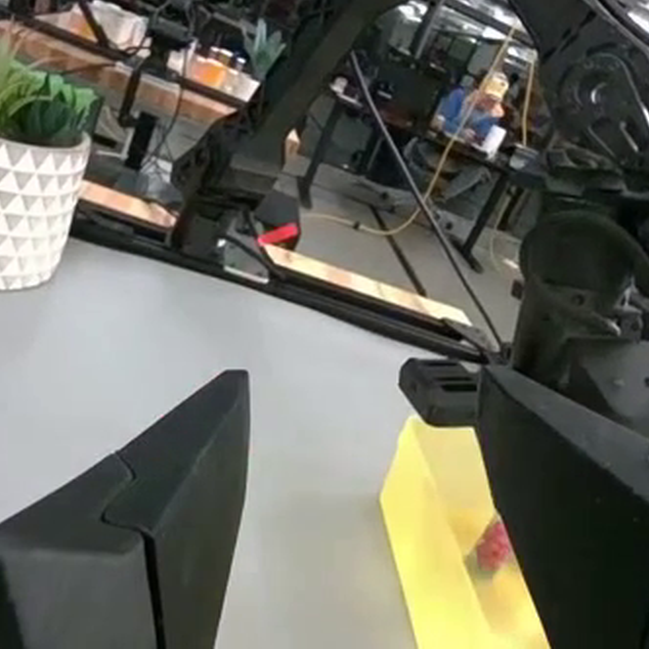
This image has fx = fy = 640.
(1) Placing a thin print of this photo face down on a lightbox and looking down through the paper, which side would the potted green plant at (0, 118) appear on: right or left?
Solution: right
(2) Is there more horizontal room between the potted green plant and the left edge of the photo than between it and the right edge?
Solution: no
